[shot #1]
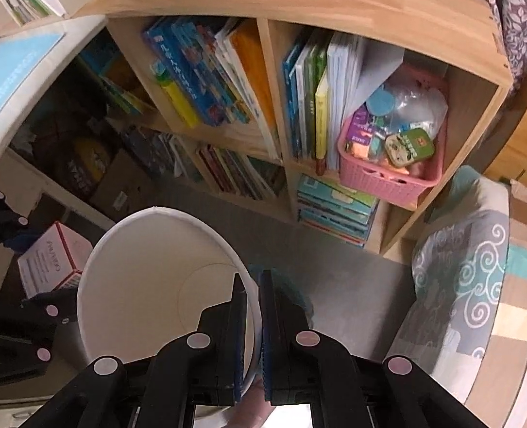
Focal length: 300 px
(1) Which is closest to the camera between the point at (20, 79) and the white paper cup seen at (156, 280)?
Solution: white paper cup seen at (156, 280)
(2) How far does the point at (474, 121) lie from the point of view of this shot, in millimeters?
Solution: 300
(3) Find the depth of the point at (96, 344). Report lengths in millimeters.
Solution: 104
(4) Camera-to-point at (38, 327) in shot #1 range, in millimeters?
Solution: 107
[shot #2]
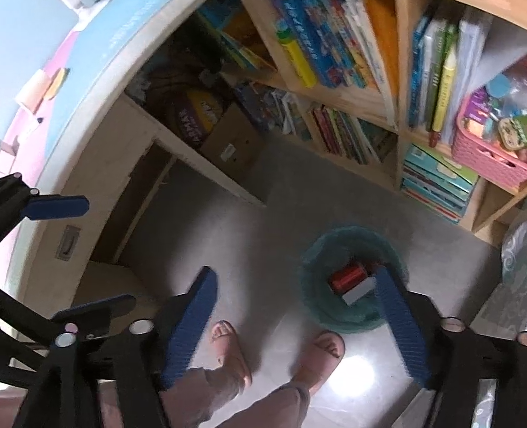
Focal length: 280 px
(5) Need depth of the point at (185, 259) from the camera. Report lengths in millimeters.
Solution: 1081
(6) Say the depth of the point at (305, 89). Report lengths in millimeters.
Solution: 627
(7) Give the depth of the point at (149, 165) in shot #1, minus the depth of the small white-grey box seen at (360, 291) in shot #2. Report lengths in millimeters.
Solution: 249
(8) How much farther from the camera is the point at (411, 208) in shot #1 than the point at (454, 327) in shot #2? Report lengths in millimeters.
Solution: 486
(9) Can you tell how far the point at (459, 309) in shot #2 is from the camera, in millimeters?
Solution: 675
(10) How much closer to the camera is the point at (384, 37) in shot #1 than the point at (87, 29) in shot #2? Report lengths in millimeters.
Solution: 229
